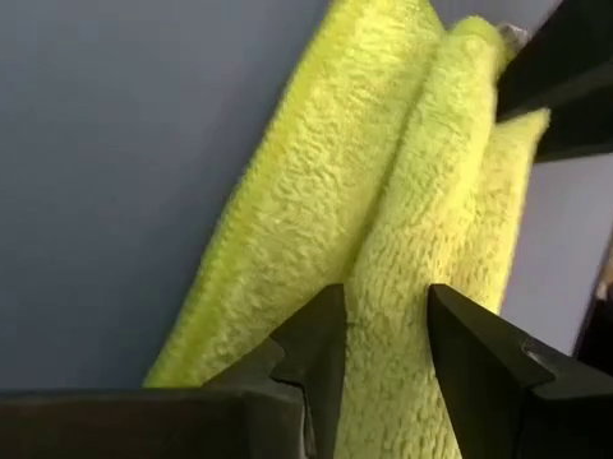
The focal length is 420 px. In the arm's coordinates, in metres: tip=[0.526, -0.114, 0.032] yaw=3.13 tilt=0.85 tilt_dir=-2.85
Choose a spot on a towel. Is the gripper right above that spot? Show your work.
Towel: at (408, 217)
Spot straight below the gripper: (385, 305)
Offset right in the image ≈ 0.002 m
Offset up in the image ≈ 0.024 m
Image right, in the arm's axes = (cos(yaw), sin(yaw)) = (cos(3.13), sin(3.13)) = (-1.000, 0.012)
Image up, in the arm's axes = (-sin(yaw), cos(yaw)) = (-0.012, -1.000)
Move = offset right * image right + offset up * image up = 0.002 * (-1.000, 0.012) + 0.024 * (-0.012, -1.000) = (-0.002, -0.024) m
New position = tip + move = (0.526, -0.114) + (-0.002, -0.024) = (0.524, -0.138) m
Distance to move = sqrt((-0.002)^2 + (-0.024)^2) = 0.024 m
Lined up (within 0.02 m)? 0.024 >= 0.02, so no
